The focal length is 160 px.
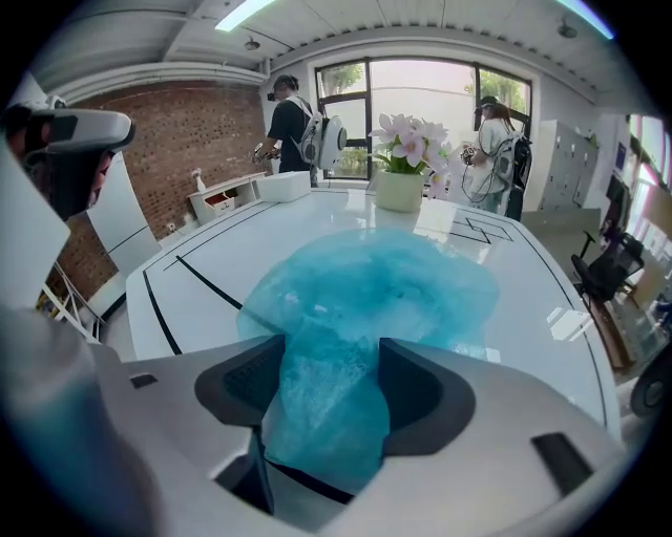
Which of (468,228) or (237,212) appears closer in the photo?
(468,228)

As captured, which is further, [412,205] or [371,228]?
[412,205]

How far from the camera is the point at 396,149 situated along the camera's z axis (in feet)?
0.734

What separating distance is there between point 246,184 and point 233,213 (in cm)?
240.5

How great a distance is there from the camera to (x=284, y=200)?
0.418m

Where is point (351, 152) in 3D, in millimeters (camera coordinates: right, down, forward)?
(337, -2009, 2530)

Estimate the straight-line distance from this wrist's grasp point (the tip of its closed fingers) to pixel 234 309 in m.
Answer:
0.101

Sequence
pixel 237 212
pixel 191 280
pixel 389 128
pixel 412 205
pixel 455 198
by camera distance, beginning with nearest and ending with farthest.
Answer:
pixel 191 280
pixel 389 128
pixel 412 205
pixel 237 212
pixel 455 198

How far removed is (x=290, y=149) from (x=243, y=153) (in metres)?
2.182

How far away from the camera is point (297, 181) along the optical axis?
1.370ft

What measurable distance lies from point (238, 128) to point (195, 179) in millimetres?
1236

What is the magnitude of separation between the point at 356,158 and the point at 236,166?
2.166 m

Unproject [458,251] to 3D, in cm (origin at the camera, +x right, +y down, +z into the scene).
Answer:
(18.2, -1.7, 19.5)

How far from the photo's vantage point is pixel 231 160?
2.200 meters

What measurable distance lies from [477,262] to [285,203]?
43.4cm

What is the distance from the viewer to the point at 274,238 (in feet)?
0.843

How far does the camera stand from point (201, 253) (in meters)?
0.240

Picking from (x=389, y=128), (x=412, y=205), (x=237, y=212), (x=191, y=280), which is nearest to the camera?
(x=191, y=280)

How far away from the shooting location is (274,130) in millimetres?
920

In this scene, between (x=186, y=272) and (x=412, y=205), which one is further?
(x=412, y=205)

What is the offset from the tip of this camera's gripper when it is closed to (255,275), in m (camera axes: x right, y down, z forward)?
(-0.088, -0.038, 0.079)

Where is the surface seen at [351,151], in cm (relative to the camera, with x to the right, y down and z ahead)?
(33.7, -202.5, 252.0)

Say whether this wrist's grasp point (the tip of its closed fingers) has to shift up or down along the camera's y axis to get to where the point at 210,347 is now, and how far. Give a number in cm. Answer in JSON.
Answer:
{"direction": "down", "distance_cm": 2.2}

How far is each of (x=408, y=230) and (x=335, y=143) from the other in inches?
43.95

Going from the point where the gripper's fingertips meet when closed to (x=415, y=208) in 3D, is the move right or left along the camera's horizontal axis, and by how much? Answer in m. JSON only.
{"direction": "right", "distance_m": 0.182}

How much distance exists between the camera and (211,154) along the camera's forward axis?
1855mm

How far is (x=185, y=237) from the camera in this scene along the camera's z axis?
12.04 inches
